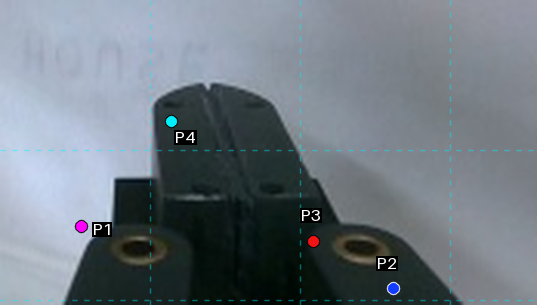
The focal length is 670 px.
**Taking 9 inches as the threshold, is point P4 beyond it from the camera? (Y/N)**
N

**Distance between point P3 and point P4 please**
Roughly 1.3 inches

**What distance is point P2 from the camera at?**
Roughly 2.7 inches

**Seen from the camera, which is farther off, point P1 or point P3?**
Point P1

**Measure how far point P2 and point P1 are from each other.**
Roughly 3.6 inches

